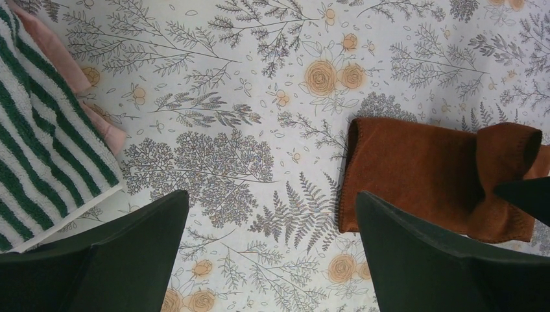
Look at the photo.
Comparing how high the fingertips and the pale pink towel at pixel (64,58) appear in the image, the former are lower.
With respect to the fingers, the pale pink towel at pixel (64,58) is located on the left.
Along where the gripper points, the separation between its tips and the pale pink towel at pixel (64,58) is 5.4 in.
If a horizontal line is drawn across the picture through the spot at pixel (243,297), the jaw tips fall above it.
